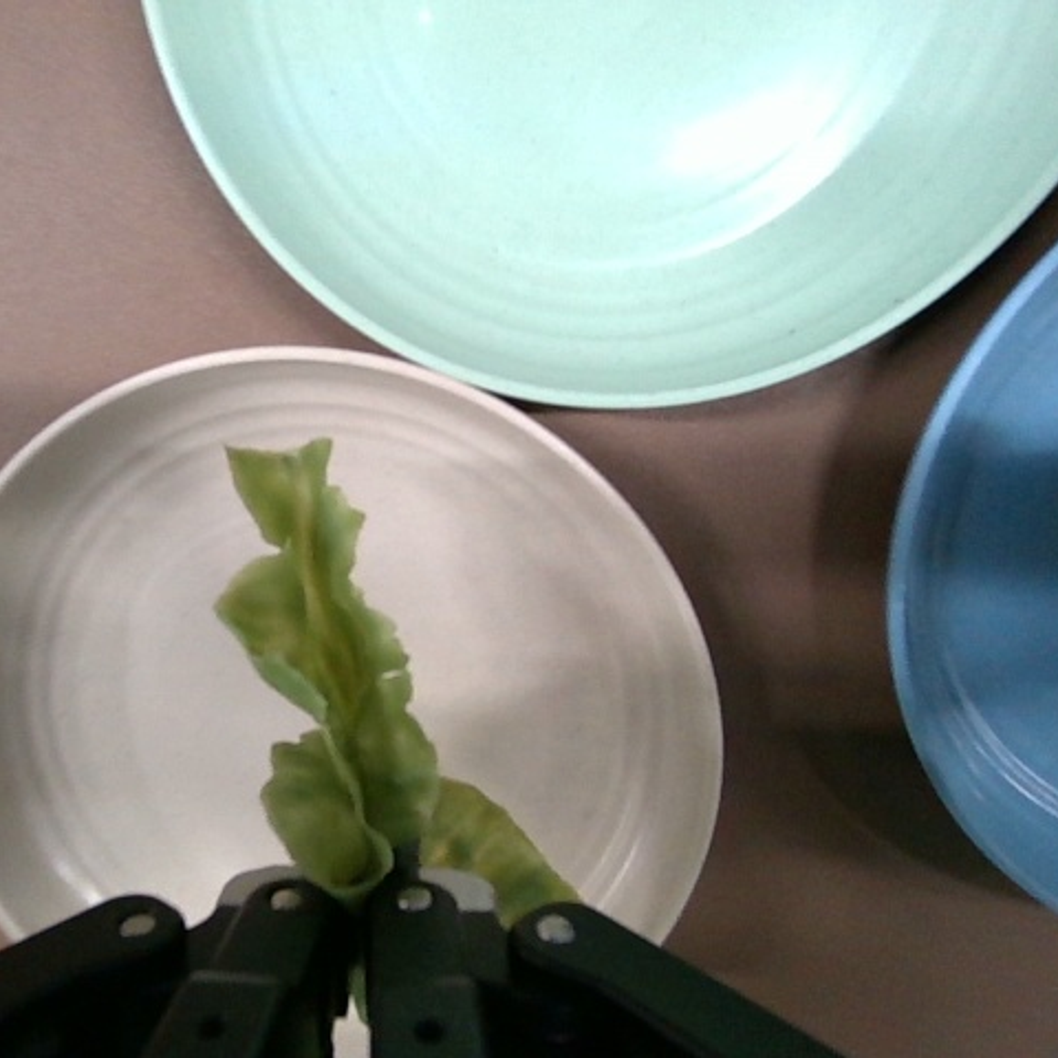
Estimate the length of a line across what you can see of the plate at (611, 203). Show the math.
Physical size ~ 15.7 cm
Opposite edges: (232, 203), (1037, 203)
Size in the image = 1037 - 232 = 805 px
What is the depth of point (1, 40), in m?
0.202
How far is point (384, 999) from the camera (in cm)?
9.3
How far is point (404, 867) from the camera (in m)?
0.132
